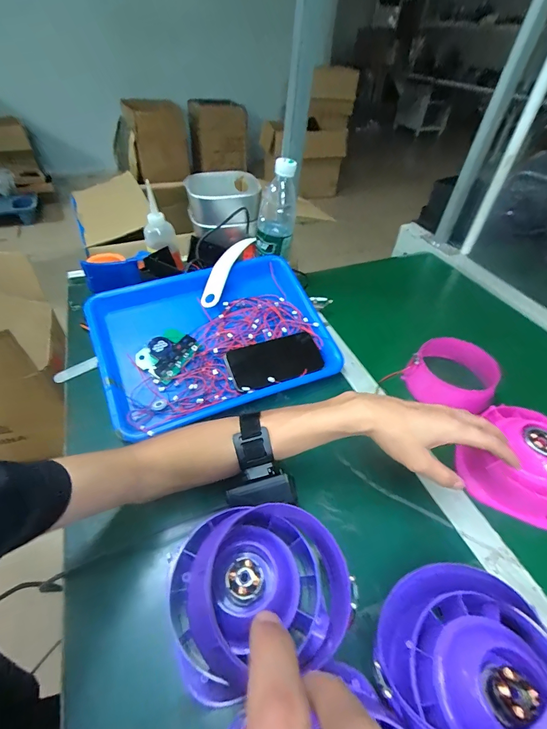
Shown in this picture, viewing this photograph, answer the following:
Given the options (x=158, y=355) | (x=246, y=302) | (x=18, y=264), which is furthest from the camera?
(x=18, y=264)

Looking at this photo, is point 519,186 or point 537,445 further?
point 519,186

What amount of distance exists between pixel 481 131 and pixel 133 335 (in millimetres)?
783

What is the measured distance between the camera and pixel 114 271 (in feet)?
2.067

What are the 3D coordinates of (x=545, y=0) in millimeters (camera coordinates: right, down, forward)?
(436, -585, 552)

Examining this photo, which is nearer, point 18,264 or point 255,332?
point 255,332

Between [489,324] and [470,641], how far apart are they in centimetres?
79.5

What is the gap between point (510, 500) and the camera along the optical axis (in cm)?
40.2

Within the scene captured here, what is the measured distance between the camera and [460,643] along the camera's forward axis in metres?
0.272

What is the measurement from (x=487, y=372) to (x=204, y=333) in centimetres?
42.4

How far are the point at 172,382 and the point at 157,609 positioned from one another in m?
0.264

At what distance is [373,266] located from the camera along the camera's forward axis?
0.873 meters

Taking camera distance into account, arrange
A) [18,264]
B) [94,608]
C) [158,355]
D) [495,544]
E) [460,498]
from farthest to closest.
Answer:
[18,264] → [158,355] → [460,498] → [495,544] → [94,608]

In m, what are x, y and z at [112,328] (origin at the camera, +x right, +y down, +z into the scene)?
(-0.247, -0.056, 0.531)

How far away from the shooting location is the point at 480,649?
0.267 m

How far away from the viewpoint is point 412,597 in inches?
11.45

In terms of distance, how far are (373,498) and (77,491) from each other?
30.9 cm

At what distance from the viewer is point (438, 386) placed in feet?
1.641

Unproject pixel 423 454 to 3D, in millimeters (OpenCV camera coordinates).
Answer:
(146, 88, 335)

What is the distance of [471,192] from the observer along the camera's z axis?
0.782 meters

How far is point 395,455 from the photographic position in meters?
0.344

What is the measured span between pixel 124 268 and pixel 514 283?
0.835m

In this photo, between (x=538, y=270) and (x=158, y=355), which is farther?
(x=538, y=270)
